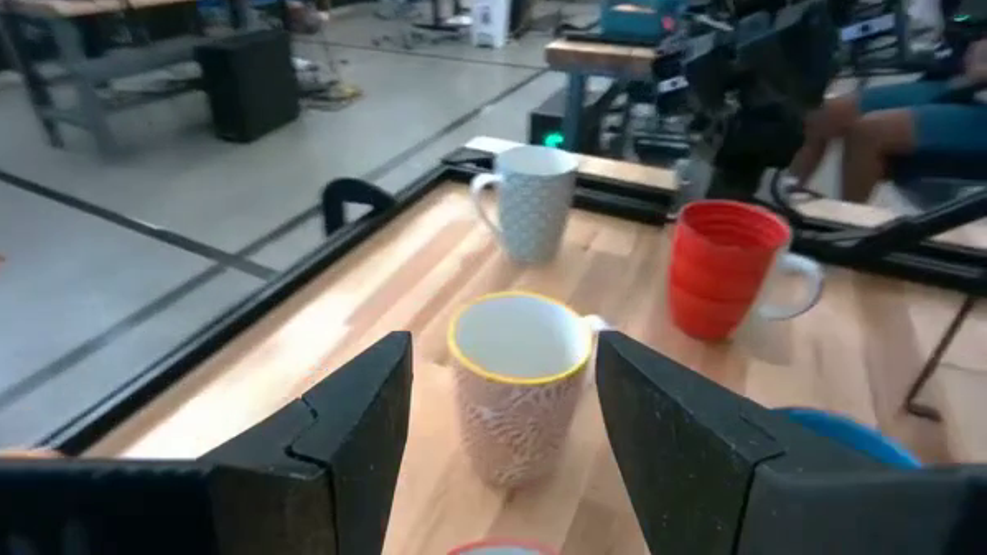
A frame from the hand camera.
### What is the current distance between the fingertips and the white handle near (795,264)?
15.7 in.

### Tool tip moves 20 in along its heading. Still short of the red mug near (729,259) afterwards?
No.

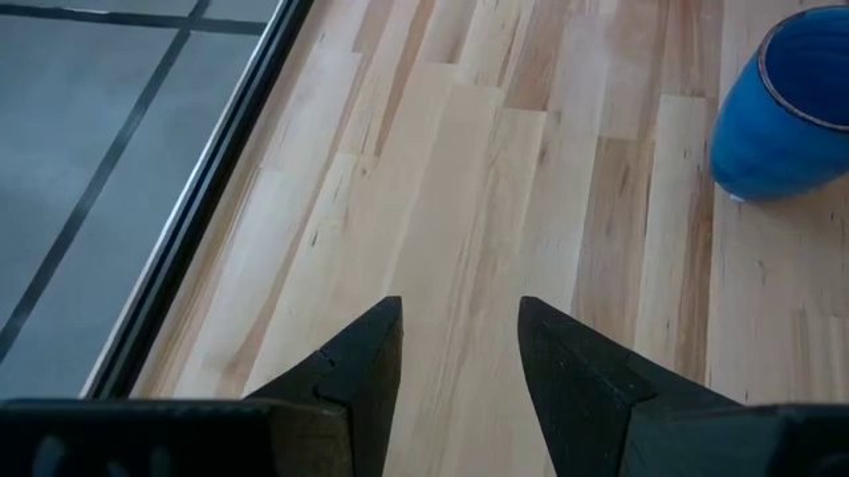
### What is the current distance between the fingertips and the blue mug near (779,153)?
9.8 in.

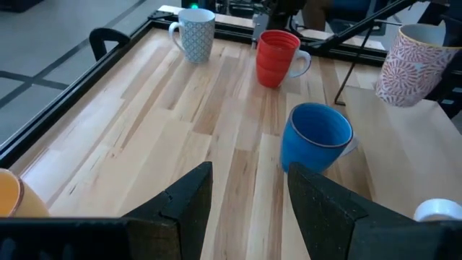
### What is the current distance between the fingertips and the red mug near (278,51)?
15.8 in.

